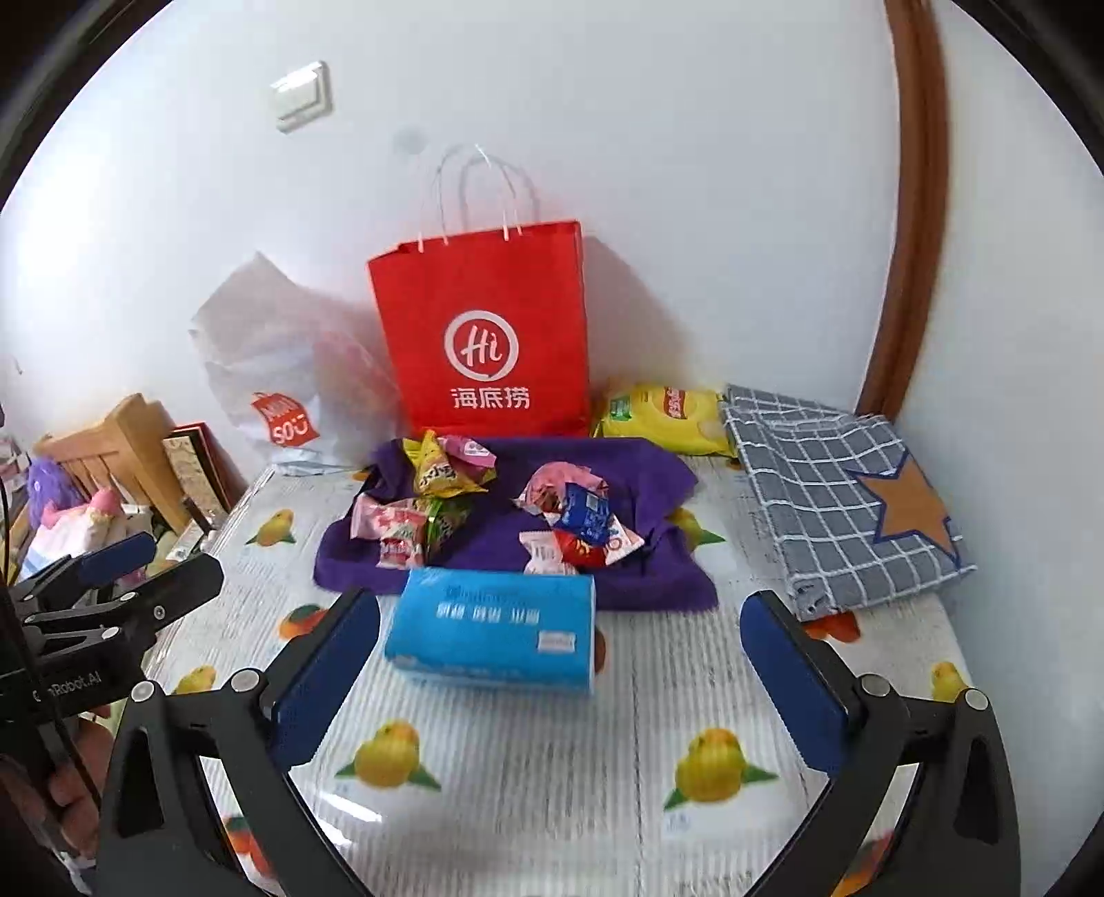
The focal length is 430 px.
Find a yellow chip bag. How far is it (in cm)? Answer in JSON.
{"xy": [435, 475], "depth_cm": 39.4}
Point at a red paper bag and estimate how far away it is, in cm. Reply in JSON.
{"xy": [484, 316], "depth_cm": 42.4}
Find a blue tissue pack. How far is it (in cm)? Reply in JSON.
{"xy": [461, 627], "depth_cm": 29.1}
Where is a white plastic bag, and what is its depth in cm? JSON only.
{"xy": [293, 378], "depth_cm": 42.3}
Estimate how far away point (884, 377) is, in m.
0.499
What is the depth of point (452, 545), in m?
0.428
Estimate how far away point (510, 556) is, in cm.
41.3
